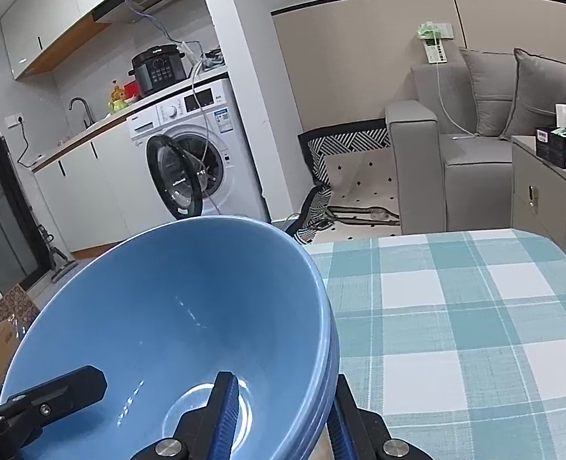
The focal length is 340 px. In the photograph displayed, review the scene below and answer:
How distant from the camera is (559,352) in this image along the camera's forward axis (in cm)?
24.4

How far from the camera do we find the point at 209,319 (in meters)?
0.188

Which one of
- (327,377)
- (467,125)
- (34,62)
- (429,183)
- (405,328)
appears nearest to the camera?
(327,377)

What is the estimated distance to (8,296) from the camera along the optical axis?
133.5 centimetres

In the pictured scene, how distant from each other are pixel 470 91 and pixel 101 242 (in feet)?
8.387

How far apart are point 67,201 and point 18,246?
526mm

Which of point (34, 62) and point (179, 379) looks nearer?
point (179, 379)

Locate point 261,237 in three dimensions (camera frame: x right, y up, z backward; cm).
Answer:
(-1.0, -0.4, -16.1)

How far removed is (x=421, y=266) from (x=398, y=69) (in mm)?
1662

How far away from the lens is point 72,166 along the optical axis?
6.643 ft

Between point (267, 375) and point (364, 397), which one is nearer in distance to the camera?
point (267, 375)

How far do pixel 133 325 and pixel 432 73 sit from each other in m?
1.848

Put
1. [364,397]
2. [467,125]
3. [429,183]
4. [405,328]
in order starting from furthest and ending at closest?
1. [467,125]
2. [429,183]
3. [405,328]
4. [364,397]

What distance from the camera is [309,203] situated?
6.183 ft

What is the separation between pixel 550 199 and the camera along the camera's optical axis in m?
0.646

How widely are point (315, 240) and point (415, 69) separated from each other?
1.078m

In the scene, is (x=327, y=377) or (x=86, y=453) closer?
(x=327, y=377)

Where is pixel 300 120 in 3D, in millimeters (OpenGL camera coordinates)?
(108, 678, -2020)

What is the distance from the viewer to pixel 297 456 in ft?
0.252

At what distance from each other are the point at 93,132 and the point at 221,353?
2.158 metres

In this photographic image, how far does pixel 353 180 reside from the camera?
6.858ft

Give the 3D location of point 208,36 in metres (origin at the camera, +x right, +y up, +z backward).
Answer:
(-0.461, 1.272, -1.914)

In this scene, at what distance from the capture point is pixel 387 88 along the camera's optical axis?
5.838 ft
